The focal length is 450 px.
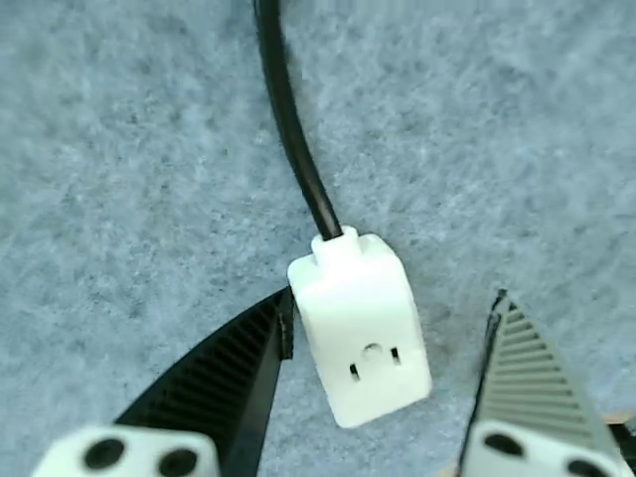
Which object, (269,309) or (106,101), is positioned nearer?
(106,101)

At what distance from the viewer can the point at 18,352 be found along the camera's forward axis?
0.439 ft

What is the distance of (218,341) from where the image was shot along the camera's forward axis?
10.5 centimetres

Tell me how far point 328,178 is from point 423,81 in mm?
30

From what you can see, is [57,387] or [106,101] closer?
[106,101]

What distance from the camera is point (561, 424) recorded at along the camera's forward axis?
7.8 cm

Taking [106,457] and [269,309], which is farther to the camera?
[269,309]

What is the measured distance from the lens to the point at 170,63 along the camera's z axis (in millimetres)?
90

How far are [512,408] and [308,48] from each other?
0.079 meters

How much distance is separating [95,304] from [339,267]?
7.1cm

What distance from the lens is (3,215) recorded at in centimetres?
10.7

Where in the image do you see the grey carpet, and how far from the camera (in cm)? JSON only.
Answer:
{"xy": [119, 149], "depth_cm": 10.0}

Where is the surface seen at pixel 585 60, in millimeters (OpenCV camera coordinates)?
(58, -39, 98)

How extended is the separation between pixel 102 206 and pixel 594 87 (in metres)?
0.117

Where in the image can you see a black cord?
(293, 129)

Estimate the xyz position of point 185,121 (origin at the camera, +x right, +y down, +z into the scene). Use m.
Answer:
(-0.029, -0.025, 0.097)

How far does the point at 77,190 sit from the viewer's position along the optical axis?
10.5 centimetres

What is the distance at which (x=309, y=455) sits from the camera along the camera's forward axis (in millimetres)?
186

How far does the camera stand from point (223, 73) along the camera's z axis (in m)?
0.092
